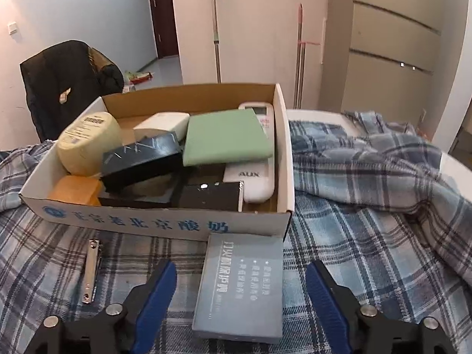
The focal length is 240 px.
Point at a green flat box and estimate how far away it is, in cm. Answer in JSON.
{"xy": [227, 136], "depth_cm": 19.6}
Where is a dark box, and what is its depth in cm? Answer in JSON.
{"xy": [141, 161], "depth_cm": 16.5}
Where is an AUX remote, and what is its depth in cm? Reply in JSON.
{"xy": [257, 172], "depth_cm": 18.3}
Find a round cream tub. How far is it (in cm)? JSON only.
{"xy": [87, 142], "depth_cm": 17.6}
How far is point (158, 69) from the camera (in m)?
2.974
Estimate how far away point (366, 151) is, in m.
0.191
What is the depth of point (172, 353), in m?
0.113
